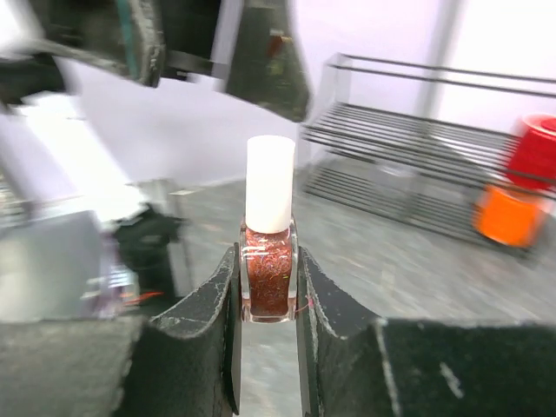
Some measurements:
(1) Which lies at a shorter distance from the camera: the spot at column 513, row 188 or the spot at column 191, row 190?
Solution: spot at column 513, row 188
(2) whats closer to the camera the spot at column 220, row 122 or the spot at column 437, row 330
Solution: spot at column 437, row 330
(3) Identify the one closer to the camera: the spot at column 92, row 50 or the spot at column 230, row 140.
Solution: spot at column 92, row 50
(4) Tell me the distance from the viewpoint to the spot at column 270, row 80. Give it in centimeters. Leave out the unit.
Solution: 15.8
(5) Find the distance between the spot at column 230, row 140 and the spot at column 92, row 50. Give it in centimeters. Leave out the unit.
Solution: 67.6
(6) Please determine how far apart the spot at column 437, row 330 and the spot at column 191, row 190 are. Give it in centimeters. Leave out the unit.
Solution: 76.8
